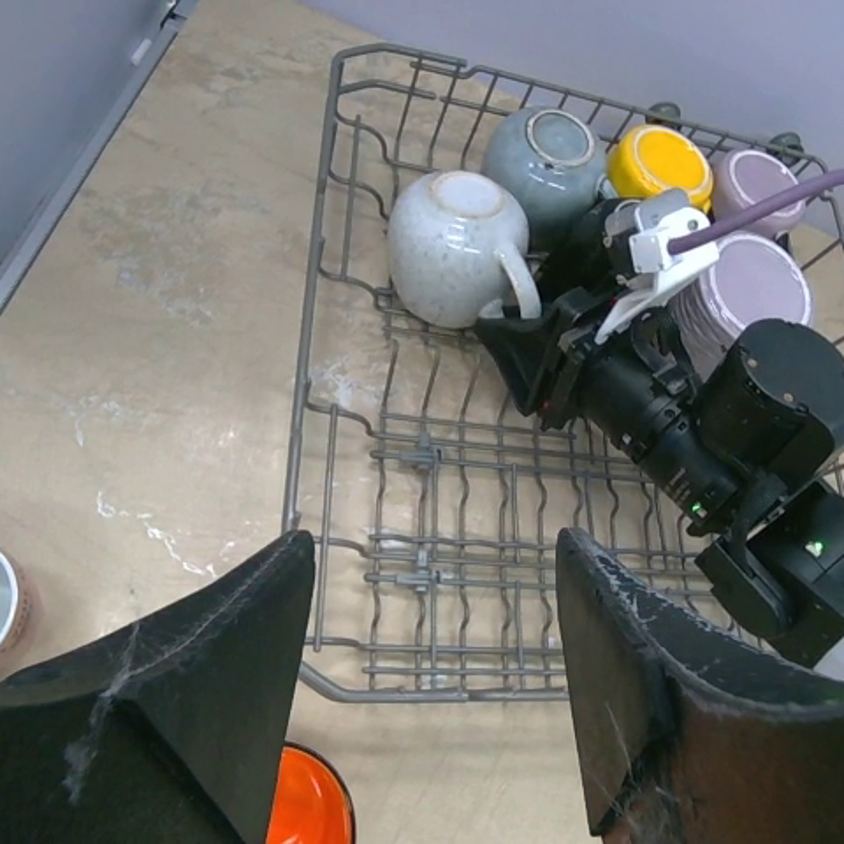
the white cup at (458,227) est. width - 9.6 cm
depth reading for the dish rack - 47.4 cm
estimated 3D distance, the white cup at (458,227) to the light blue cup at (544,153) - 10.3 cm
